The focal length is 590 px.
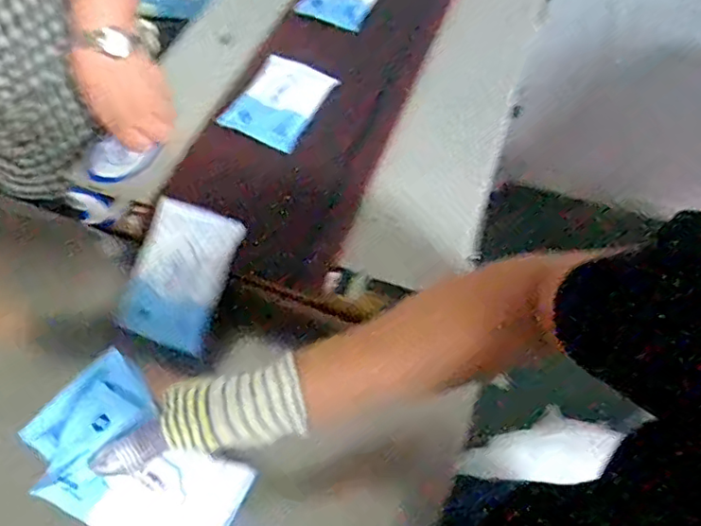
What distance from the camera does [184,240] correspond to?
0.582m

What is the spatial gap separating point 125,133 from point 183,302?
0.216m

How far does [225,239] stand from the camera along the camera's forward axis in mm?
586

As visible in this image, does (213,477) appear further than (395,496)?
No

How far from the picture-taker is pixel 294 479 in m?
0.615

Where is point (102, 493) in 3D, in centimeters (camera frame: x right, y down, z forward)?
(-17.0, 15.7, 38.9)

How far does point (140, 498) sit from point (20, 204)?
538 mm

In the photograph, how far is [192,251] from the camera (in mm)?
581

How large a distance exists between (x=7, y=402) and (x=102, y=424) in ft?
1.690

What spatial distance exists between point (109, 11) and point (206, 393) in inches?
17.47

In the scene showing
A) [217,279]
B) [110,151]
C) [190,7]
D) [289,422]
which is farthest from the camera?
[190,7]

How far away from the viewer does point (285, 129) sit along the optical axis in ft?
2.264

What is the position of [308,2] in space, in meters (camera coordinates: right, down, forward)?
(-0.070, -0.421, 0.970)

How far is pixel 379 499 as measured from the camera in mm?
602

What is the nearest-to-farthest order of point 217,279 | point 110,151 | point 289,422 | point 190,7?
point 289,422
point 217,279
point 110,151
point 190,7

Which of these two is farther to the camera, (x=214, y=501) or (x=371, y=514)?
(x=371, y=514)

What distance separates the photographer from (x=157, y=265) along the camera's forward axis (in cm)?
58.2

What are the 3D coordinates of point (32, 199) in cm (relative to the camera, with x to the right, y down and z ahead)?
(-42.5, -8.5, 76.7)

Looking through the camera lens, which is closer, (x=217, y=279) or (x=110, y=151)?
(x=217, y=279)

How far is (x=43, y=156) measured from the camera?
67.1 cm

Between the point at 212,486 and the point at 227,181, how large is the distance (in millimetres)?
392

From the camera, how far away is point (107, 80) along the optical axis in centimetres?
61.8
